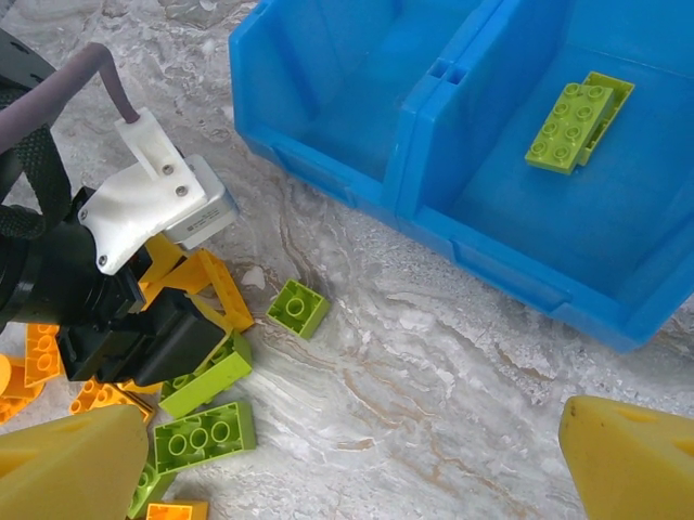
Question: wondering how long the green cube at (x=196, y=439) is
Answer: About 2.7in

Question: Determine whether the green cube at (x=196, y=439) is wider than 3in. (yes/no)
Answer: No

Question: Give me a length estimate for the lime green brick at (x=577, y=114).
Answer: About 2.6in

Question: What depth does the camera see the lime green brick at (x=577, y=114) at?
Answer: About 11.2in

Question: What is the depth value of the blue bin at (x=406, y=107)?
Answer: About 9.1in

